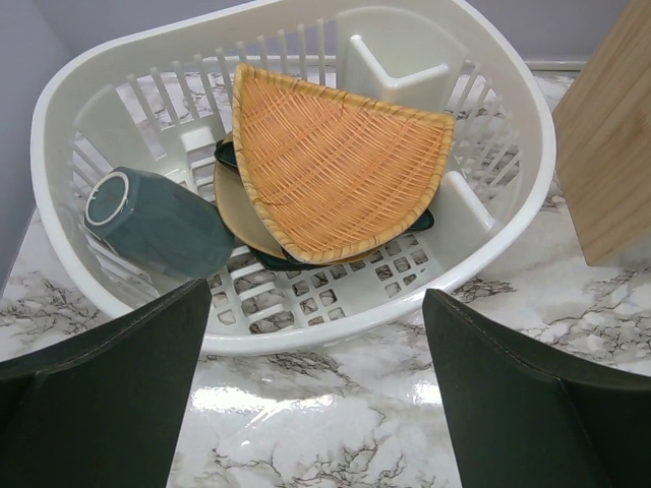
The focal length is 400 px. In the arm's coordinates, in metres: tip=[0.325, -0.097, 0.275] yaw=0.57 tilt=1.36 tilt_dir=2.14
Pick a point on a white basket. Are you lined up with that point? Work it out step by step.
White basket: pixel (430, 55)
Where the gripper would land, going straight down: (318, 396)
Offset right in the image ≈ 0.119 m
Offset up in the image ≈ 0.331 m
Image right, in the arm's axes = (cos(yaw), sin(yaw)) = (cos(0.57), sin(0.57)) = (0.842, 0.540)
Image up, in the arm's axes = (-sin(yaw), cos(yaw)) = (-0.540, 0.842)
Move = offset right × image right + offset up × image up = 0.119 × (0.842, 0.540) + 0.331 × (-0.540, 0.842) = (-0.079, 0.343) m
Target = tip + move = (0.325, -0.097) + (-0.079, 0.343) = (0.246, 0.246) m
Distance to move = √((-0.079)² + 0.343²) = 0.352 m
Lined up (within 0.02 m)? 0.352 ≥ 0.02, so no
